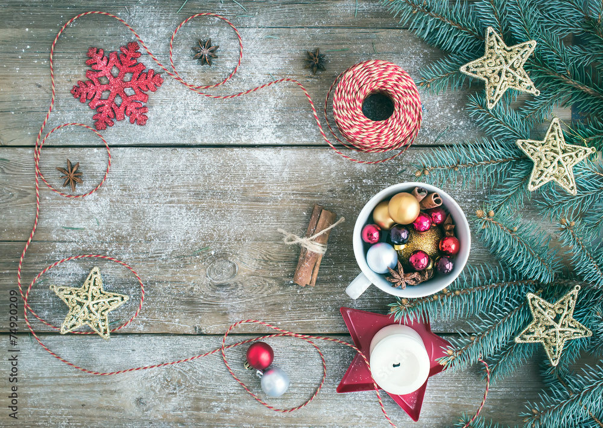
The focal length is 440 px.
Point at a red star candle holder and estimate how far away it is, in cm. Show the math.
Position in the image: (362, 342)
Edge pixels: (340, 310), (426, 381)
Apparent size = √((426 − 340)² + (381 − 310)²) = 112 px
Physical size ≈ 11.0 cm
Distance = focal length × physical size ÷ apparent size = 440 × 11.0 ÷ 112 = 43.2 cm
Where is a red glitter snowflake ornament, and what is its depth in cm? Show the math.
Position in the image: (117, 86)
Edge pixels: (104, 128), (131, 41)
Apparent size = √((131 − 104)² + (128 − 41)²) = 91 px
Physical size ≈ 9.2 cm
Distance = focal length × physical size ÷ apparent size = 440 × 9.2 ÷ 91 = 44.5 cm
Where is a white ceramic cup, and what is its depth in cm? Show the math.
Position in the image: (380, 278)
Edge pixels: (345, 289), (464, 215)
Apparent size = √((464 − 345)² + (289 − 215)²) = 140 px
Physical size ≈ 11.9 cm
Distance = focal length × physical size ÷ apparent size = 440 × 11.9 ÷ 140 = 37.4 cm
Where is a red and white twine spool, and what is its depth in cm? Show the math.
Position in the image: (365, 126)
Edge pixels: (352, 66), (399, 154)
Apparent size = √((399 − 352)² + (154 − 66)²) = 100 px
Physical size ≈ 9.0 cm
Distance = focal length × physical size ÷ apparent size = 440 × 9.0 ÷ 100 = 39.6 cm
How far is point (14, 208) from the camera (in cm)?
45.2
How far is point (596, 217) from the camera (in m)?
0.406
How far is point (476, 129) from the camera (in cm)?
44.0
